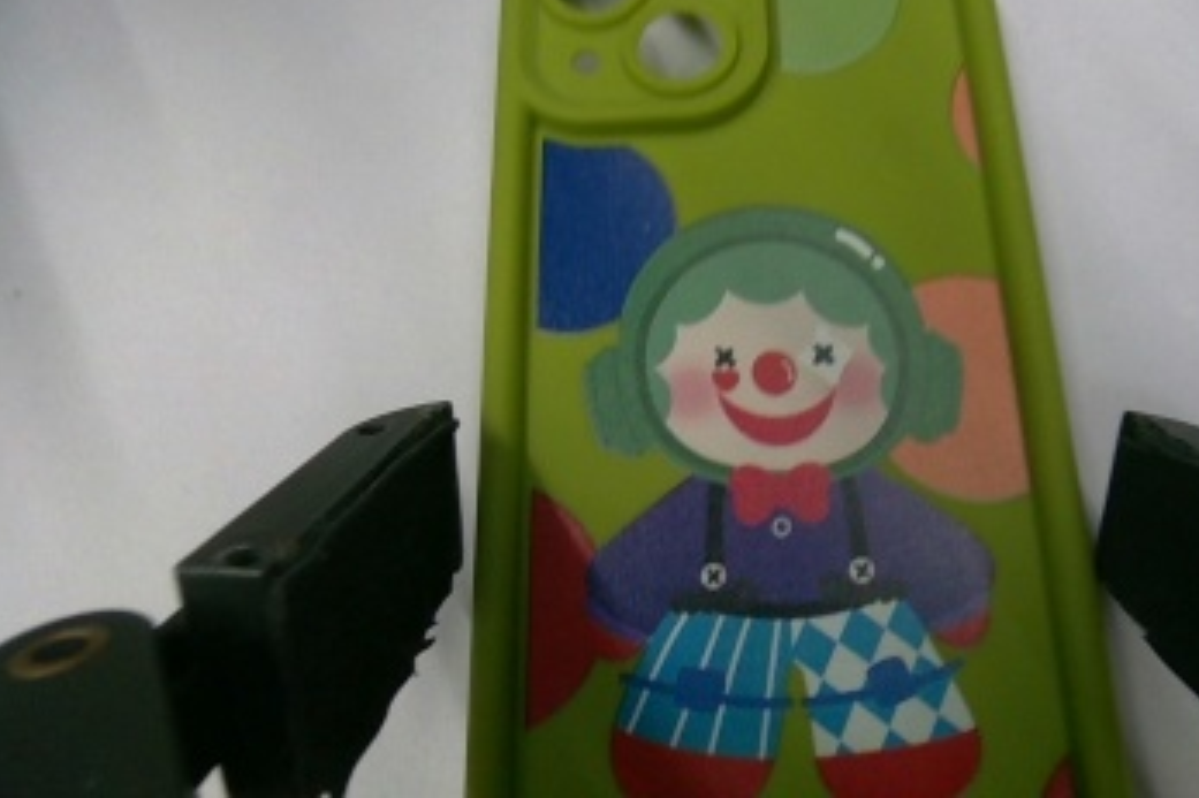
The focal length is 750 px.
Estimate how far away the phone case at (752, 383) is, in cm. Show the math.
True span ≈ 7.3 cm
Endpoints: (485, 383), (1059, 383)
Span in pixels = 1059 - 485 = 574 px
Distance = focal length × true span / span in pixels = 750 × 7.3 / 574 = 9.5 cm
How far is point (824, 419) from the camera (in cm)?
9.5
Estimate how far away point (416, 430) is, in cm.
8.0
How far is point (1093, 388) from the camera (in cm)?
10.6
